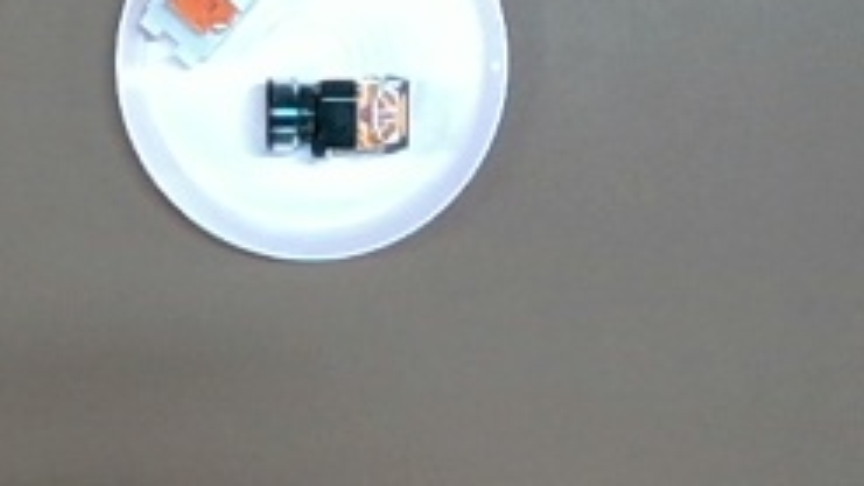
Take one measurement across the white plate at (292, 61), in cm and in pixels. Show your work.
Physical size ≈ 18.3 cm
Endpoints: (117, 61), (505, 61)
Size in pixels = 505 - 117 = 388 px
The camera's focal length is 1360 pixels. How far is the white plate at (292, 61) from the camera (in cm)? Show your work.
Distance from the camera = focal length · physical size / size in pixels = 1360 · 18.3 / 388 = 64.1 cm
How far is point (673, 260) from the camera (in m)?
0.659
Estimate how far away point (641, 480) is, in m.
0.671
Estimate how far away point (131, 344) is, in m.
0.667
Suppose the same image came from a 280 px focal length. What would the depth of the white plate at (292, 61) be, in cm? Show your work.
Distance from the camera = focal length · physical size / size in pixels = 280 · 18.3 / 388 = 13.2 cm
